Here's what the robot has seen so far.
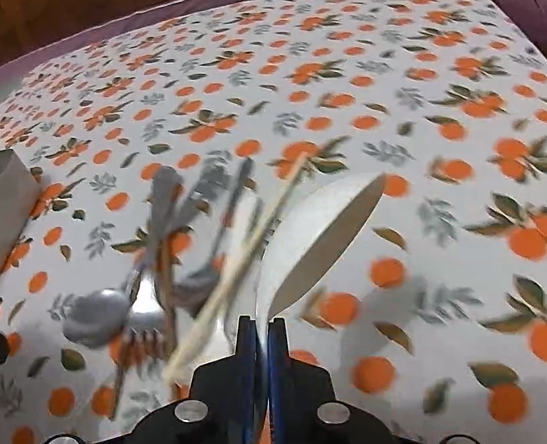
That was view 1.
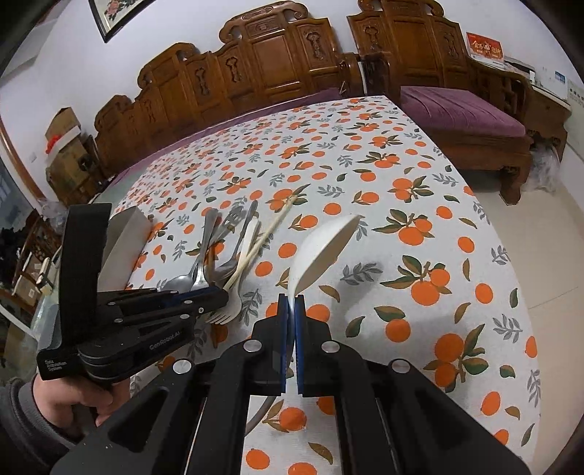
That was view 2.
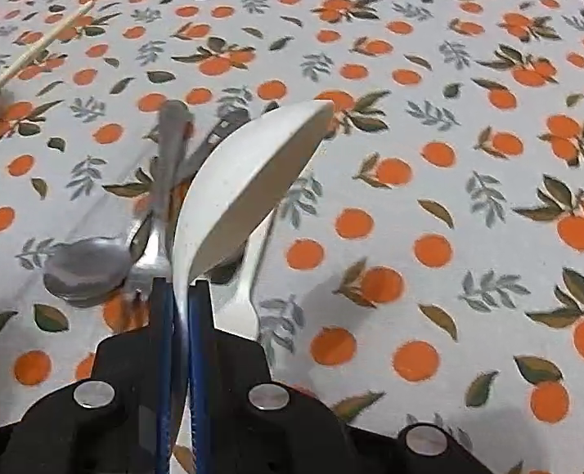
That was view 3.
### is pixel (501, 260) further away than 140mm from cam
Yes.

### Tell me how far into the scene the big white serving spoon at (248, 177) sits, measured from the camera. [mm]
125mm.

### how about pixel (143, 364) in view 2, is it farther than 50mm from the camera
Yes.

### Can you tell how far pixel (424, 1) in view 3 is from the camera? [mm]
407mm.

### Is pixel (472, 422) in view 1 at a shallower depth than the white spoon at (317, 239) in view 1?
No.

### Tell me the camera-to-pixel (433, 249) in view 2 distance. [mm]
191mm.

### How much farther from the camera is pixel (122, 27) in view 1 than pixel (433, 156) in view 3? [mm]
797mm.

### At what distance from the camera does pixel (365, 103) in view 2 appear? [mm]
477mm.

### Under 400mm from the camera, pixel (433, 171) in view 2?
Yes.

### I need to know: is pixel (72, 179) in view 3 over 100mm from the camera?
Yes.

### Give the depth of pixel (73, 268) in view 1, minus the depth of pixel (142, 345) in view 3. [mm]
193mm.

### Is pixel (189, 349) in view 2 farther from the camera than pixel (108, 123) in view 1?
No.

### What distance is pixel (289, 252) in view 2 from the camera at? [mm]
241mm.

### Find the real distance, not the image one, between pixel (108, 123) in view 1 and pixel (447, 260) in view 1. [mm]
380mm.

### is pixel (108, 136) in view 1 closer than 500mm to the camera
Yes.

